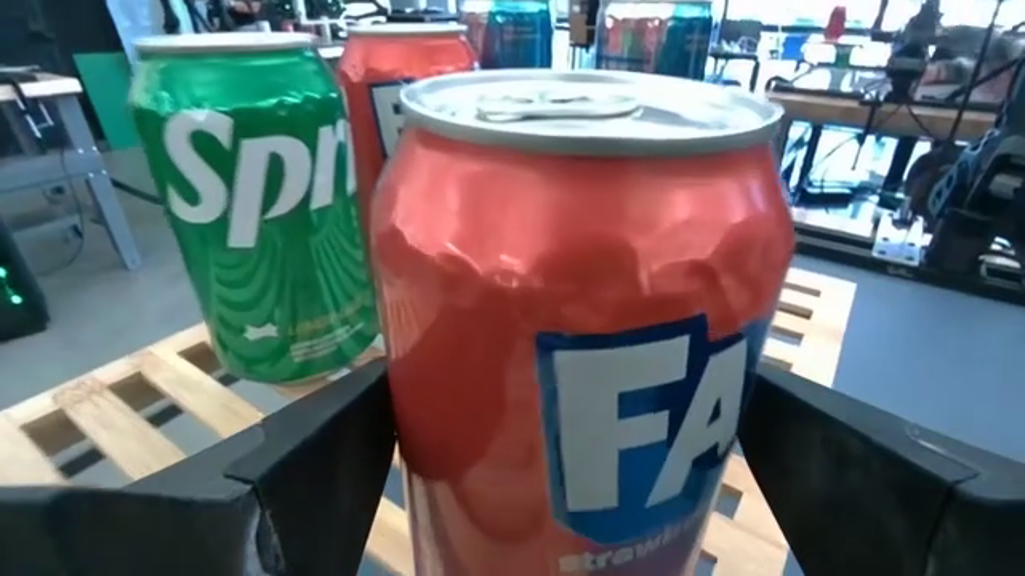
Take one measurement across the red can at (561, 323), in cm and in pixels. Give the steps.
True span ≈ 5.9 cm
Opposite edges: (383, 323), (767, 323)
Apparent span = 767 - 383 = 384 px
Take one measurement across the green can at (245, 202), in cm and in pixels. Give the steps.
True span ≈ 6.3 cm
Opposite edges: (171, 226), (350, 170)
Apparent span = √((350 - 171)² + (226 - 170)²) = 188 px
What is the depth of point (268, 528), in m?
0.06
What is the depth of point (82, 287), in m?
1.84
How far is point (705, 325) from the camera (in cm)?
7.0
